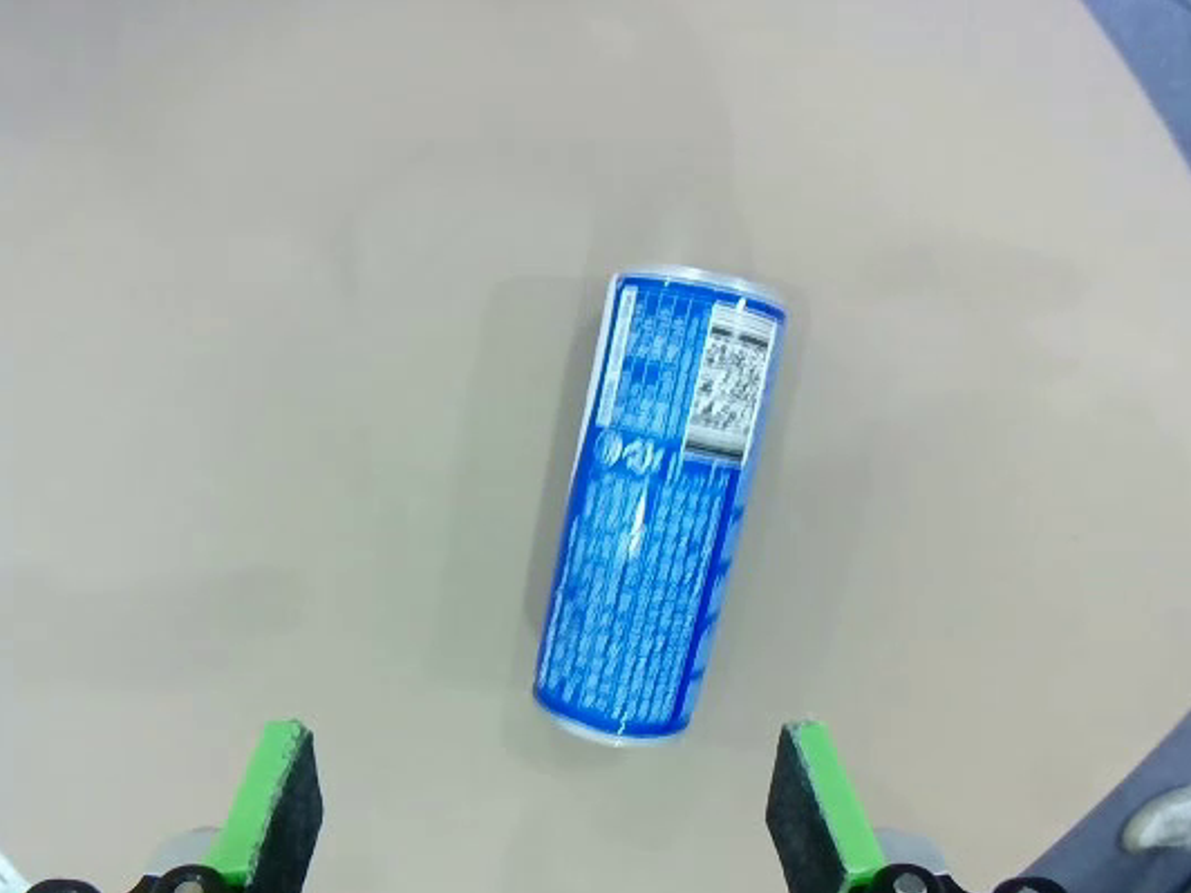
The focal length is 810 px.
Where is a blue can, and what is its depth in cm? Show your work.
Pixel: (659, 533)
Opposite edges: (612, 738), (703, 273)
Apparent size = √((703 - 612)² + (738 - 273)²) = 474 px
Actual size ≈ 13.5 cm
Distance = focal length · actual size / apparent size = 810 · 13.5 / 474 = 23.1 cm
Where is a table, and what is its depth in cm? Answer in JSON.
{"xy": [173, 334], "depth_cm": 25.5}
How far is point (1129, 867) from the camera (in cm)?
135.8
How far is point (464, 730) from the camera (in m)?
0.293
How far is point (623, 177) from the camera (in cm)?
24.8
